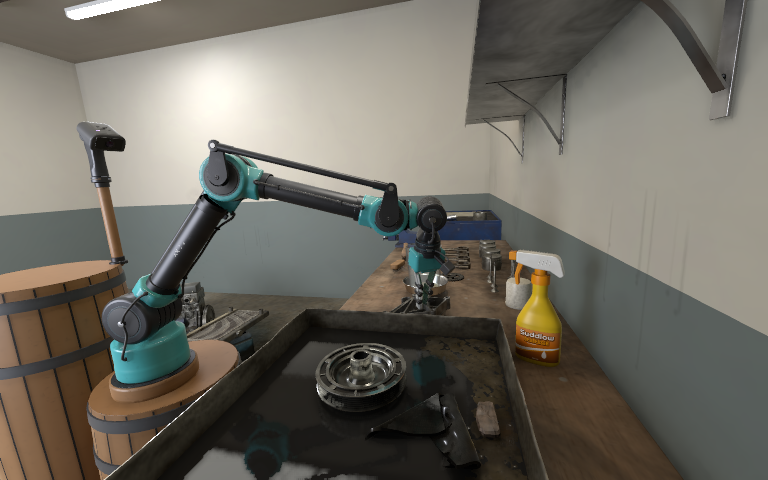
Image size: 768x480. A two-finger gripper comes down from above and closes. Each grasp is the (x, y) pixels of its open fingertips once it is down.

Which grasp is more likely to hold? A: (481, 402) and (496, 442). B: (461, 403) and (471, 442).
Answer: A

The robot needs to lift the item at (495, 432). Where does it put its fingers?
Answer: [[467, 419], [503, 421]]

